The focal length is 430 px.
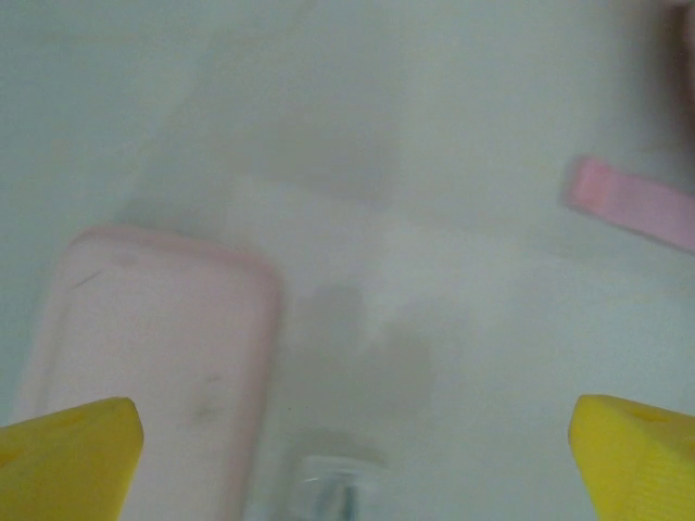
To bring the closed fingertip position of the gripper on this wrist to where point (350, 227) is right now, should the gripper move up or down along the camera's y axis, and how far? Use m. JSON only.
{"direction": "up", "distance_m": 0.050}

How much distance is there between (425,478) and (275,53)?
0.714 feet

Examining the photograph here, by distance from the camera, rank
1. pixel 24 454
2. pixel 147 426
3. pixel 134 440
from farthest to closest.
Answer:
pixel 147 426 → pixel 134 440 → pixel 24 454

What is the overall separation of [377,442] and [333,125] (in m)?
0.153

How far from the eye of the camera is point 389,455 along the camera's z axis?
19.5cm

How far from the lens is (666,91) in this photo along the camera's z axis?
219 mm

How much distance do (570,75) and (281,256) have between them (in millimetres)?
174

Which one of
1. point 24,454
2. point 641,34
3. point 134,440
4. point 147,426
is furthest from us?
point 641,34

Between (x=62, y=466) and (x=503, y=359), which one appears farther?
(x=503, y=359)

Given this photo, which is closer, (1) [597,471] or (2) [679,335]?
(1) [597,471]

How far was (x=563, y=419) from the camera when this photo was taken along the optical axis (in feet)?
0.656

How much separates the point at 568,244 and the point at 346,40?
0.151m

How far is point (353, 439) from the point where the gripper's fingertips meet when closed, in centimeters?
11.3

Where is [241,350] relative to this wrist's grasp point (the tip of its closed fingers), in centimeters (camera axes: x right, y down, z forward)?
(-4.5, 0.2, 8.1)

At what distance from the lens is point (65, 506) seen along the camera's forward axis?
72 mm

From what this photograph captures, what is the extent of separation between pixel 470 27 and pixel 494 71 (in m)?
0.026

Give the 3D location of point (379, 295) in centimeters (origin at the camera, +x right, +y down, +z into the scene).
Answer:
(1.5, 1.7, 20.3)

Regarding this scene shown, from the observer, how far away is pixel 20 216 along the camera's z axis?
20.1 cm

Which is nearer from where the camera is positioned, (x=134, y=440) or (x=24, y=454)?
(x=24, y=454)

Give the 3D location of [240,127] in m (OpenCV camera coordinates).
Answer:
(-0.053, -0.065, 0.210)

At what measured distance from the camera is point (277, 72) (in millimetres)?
213

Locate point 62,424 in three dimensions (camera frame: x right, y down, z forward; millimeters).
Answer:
(-53, 31, 79)

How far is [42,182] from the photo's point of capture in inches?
7.99

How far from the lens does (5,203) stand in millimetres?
201

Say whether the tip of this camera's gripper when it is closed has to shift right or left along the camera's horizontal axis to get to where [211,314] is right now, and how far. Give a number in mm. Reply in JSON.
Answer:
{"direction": "left", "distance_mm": 57}

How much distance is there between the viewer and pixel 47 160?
204 mm

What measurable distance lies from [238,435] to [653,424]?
146 millimetres
